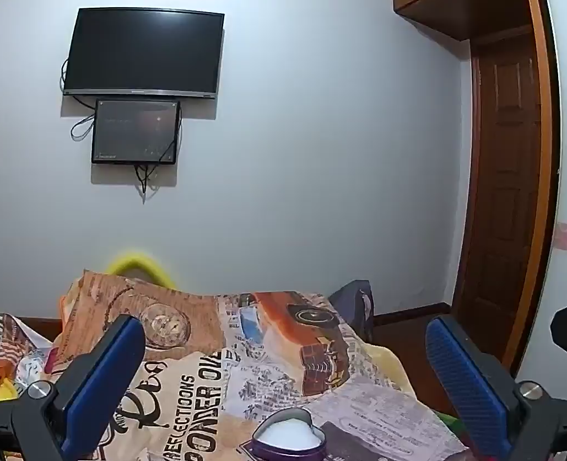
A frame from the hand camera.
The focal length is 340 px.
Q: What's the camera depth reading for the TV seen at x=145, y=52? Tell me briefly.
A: Somewhere near 1.281 m.
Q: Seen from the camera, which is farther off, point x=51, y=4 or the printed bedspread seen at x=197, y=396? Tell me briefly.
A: Looks like point x=51, y=4.
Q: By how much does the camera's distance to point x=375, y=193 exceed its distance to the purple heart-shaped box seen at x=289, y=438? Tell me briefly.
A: I'd say 1.495 m.
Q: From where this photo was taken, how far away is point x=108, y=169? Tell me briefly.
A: It's roughly 1.393 m from the lens.
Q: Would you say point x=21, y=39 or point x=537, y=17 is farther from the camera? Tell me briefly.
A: Farther: point x=21, y=39
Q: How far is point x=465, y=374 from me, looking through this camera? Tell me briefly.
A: Somewhere near 0.081 m.
